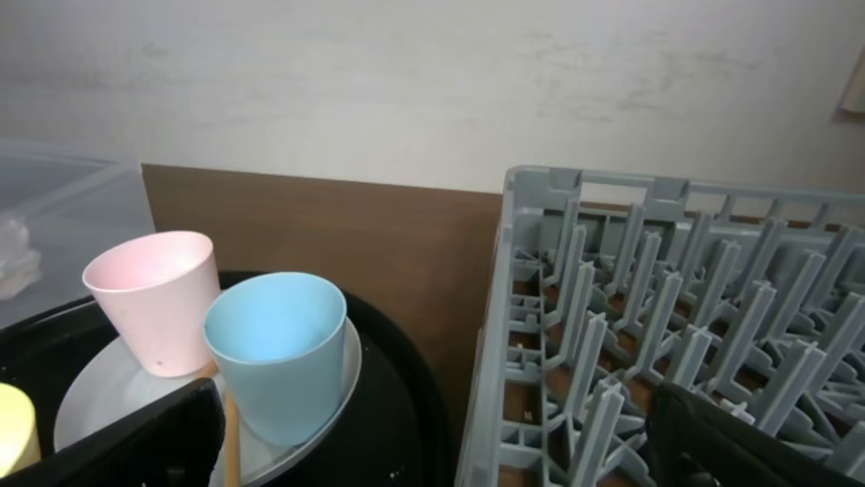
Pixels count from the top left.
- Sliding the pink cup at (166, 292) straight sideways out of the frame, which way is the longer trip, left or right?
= right
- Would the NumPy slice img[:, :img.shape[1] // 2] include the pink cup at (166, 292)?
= yes
